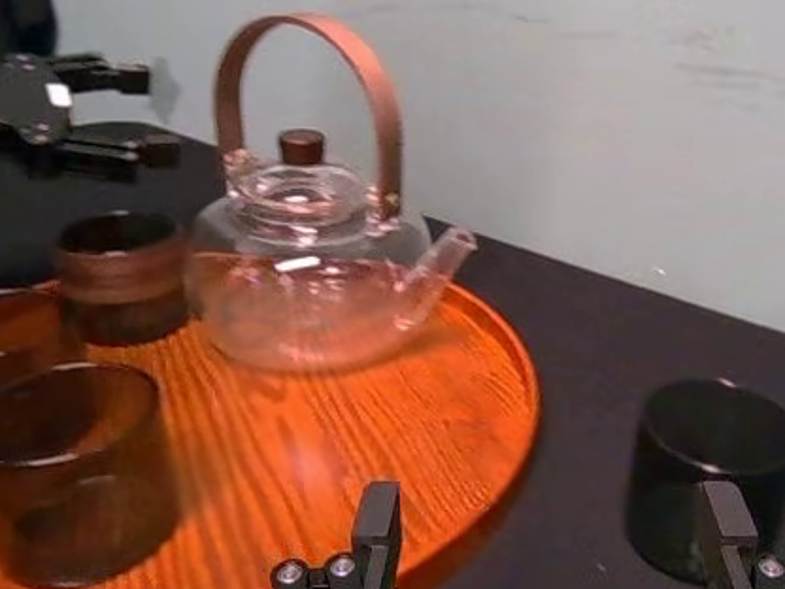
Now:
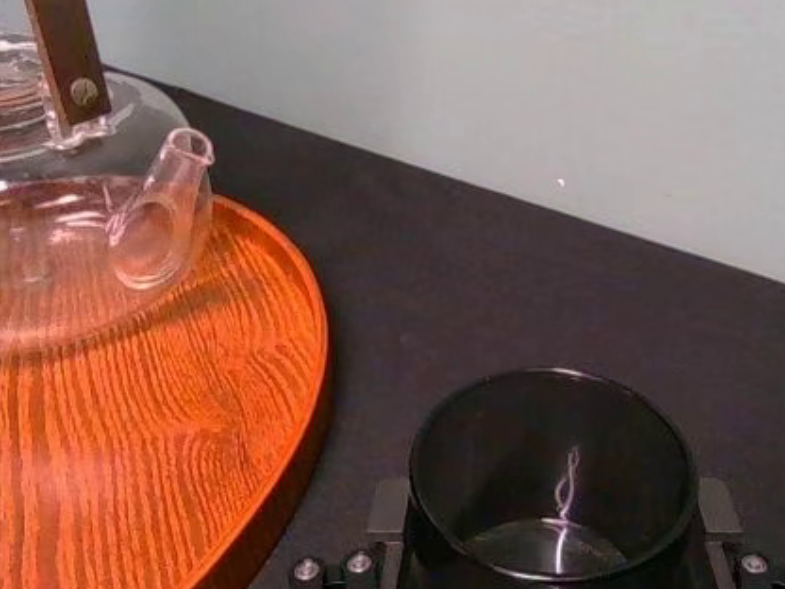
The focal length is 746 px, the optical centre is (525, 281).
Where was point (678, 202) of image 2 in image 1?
[750, 287]
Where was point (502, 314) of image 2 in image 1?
[633, 359]
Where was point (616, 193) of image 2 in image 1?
[703, 279]
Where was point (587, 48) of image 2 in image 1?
[687, 176]
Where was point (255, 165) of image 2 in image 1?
hidden
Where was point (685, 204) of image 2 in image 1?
[756, 289]
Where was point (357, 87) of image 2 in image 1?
[502, 196]
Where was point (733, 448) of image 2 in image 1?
out of view
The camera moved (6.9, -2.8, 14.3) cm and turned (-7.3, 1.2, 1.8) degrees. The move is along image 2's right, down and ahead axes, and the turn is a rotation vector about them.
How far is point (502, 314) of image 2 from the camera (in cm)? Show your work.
In image 1: (633, 359)
Lens distortion: small
With the camera's turn undone = (633, 359) rotated by (7.3, -1.2, -1.8) degrees = (617, 260)
Shift in x = 617 - 502 = 115 px
Pixels from centre = 617 - 525 = 92 px
Depth = (focal length * move right - pixels from centre * move ahead) / shift = (746 * 6.9 - 92 * 14.3) / 115 = (5147.4 - 1315.6) / 115 = 3831.8 / 115 = 33.3 cm
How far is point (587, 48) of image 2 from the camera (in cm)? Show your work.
In image 1: (687, 176)
Lens distortion: small
With the camera's turn undone = (687, 176) rotated by (7.3, -1.2, -1.8) degrees = (670, 72)
Shift in x = 670 - 587 = 83 px
Pixels from centre = 670 - 525 = 145 px
Depth = (focal length * move right - pixels from centre * move ahead) / shift = (746 * 6.9 - 145 * 14.3) / 83 = (5147.4 - 2073.5) / 83 = 3073.9 / 83 = 37.0 cm
